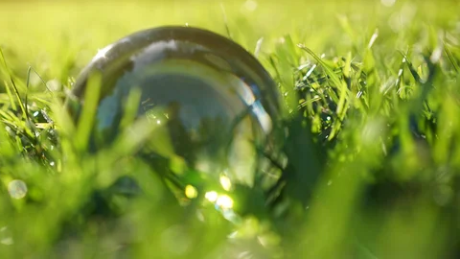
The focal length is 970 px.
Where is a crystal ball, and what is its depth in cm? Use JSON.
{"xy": [186, 99], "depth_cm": 36.3}
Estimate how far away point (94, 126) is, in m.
0.360
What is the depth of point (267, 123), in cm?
36.1
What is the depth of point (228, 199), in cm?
33.7
